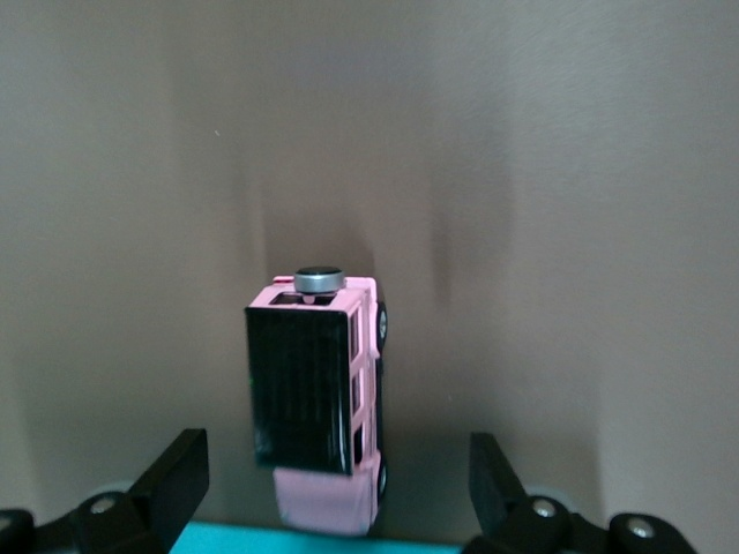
Q: I'm the arm. In my wrist camera, how far is the pink jeep toy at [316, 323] above or below where I'm pointing? Use inches. Number only. Positive means up.
A: +1.7
Q: Give me the side offset to the pink jeep toy, measured from the fingertips. Use inches. Number only. Use signs: + is right.
A: -0.3
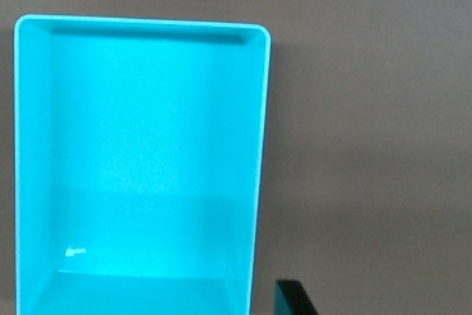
Q: I'm the arm. In my wrist camera, how far is the turquoise bin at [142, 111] above or below where I'm pointing? Use inches. Number only. Use signs: + is up.
A: +0.4
